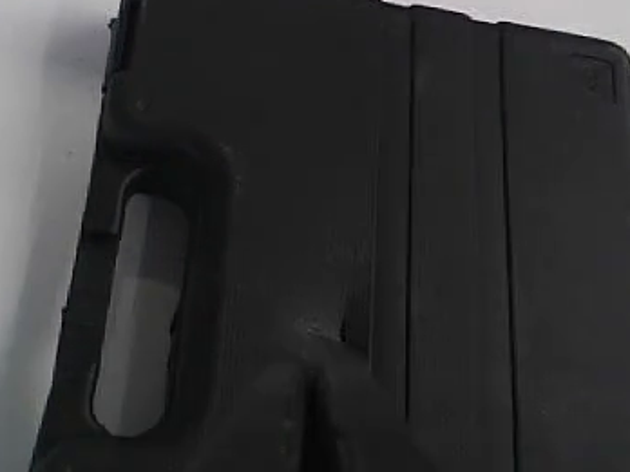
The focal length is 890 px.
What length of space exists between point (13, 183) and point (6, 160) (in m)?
0.011

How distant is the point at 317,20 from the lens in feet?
1.125

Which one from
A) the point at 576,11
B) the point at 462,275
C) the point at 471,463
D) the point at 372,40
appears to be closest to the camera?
the point at 471,463

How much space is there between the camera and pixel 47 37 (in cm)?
37.6

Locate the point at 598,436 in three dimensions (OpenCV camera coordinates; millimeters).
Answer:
(98, 69, 312)

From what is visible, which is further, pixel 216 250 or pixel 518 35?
pixel 518 35

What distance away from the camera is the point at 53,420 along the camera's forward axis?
0.283 metres

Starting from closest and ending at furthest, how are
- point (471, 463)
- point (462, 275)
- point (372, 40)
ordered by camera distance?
point (471, 463) < point (462, 275) < point (372, 40)

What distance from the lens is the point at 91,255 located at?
1.013 feet

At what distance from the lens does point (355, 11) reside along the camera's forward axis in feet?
1.144

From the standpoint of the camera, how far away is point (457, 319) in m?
0.315

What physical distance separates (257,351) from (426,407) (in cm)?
6.0

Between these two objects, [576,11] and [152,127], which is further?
[576,11]

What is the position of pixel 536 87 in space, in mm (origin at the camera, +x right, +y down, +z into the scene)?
(89, -60, 358)

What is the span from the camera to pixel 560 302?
12.89 inches

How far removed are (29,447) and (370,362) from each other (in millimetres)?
125

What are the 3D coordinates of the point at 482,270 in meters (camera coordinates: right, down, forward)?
(0.061, 0.012, 0.324)

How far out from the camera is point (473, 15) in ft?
1.427

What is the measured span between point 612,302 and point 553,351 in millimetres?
33

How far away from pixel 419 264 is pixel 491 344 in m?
0.037

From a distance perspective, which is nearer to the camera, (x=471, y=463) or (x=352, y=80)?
(x=471, y=463)

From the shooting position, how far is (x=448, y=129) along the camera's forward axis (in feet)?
1.119

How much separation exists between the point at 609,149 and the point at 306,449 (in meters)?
0.283
